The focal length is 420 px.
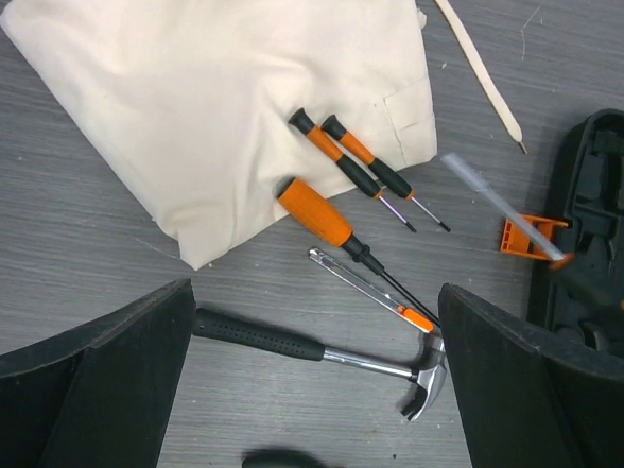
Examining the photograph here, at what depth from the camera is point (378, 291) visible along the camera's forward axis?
1.148 ft

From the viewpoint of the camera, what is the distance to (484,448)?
0.349ft

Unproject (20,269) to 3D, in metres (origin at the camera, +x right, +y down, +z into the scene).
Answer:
(-0.216, 0.026, 0.310)

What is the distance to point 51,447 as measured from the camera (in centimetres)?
7.1

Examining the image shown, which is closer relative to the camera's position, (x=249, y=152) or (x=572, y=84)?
(x=249, y=152)

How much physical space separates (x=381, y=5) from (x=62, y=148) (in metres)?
0.265

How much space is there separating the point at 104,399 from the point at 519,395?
0.293 ft

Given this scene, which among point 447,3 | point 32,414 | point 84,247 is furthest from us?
point 447,3

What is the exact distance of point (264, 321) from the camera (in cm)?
33.7

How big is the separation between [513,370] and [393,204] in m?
0.274

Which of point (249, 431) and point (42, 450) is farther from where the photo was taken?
point (249, 431)

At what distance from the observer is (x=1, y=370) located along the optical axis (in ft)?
0.228

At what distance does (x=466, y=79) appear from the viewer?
14.68 inches

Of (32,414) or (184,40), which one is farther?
(184,40)

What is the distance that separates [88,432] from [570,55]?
0.474 meters

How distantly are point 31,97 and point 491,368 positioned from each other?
36.0 cm

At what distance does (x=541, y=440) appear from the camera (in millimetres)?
79

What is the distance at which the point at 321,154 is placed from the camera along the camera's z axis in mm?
333

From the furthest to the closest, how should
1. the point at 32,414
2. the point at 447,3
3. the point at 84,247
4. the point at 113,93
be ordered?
the point at 447,3
the point at 84,247
the point at 113,93
the point at 32,414

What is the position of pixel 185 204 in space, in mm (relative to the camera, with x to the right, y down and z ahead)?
(-91, -21, 301)

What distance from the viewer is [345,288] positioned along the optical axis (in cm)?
34.8

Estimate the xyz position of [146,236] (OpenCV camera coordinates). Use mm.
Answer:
(-128, 2, 325)

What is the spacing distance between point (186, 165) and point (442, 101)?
22.7 cm
